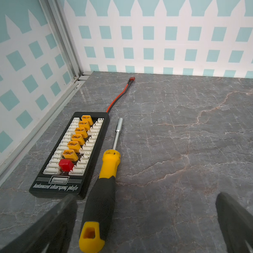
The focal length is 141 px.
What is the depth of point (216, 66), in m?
0.410
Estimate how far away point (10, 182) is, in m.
0.203
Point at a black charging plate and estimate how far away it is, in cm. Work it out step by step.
Pixel: (72, 152)
Edge pixels: (52, 148), (96, 162)
Size in the image = sqrt((96 - 52)^2 + (162 - 148)^2) = 46 px
Physical size ≈ 7.2 cm
Depth = focal length * physical size / size in the image = 141 * 7.2 / 46 = 22.1 cm
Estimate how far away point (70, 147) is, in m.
0.212
